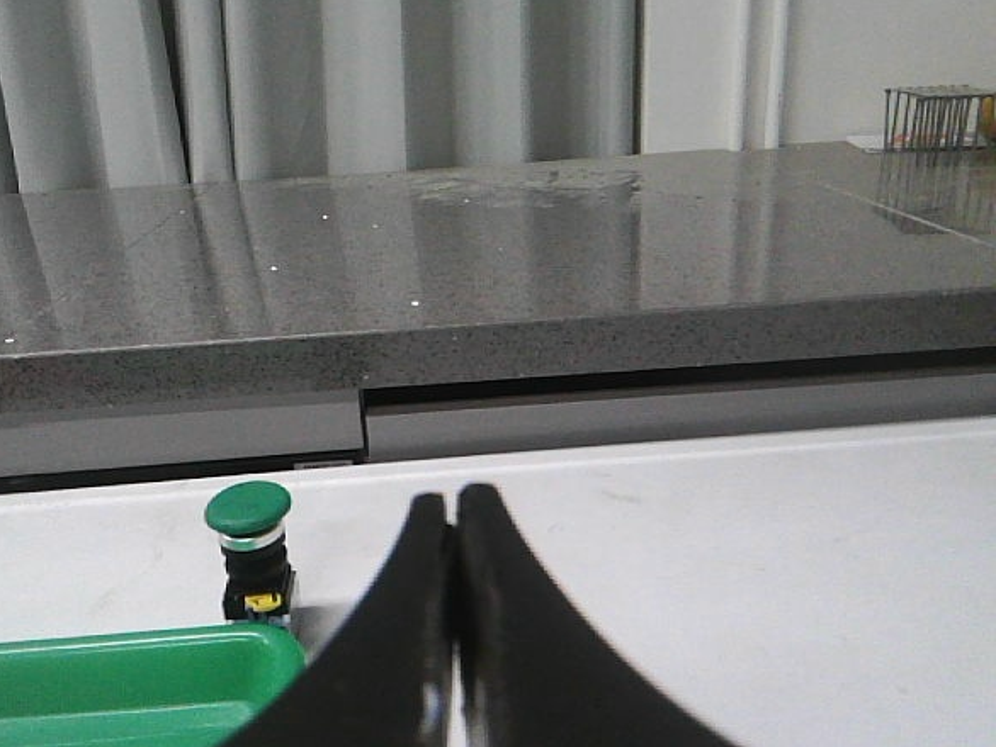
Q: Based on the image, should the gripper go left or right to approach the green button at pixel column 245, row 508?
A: Left.
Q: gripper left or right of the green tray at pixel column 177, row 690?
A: Right.
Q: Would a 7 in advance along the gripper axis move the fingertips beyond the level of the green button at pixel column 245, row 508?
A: No.
